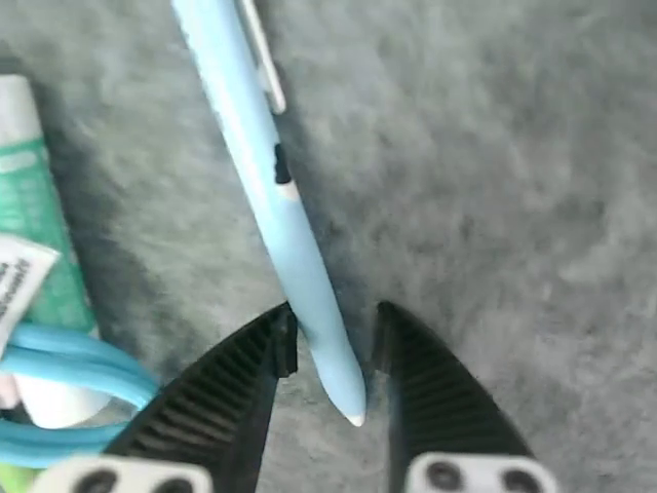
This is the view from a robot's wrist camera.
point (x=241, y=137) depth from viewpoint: 9.1 cm
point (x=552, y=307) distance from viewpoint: 11.7 cm
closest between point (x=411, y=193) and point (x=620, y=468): point (x=411, y=193)
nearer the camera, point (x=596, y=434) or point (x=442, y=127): point (x=442, y=127)
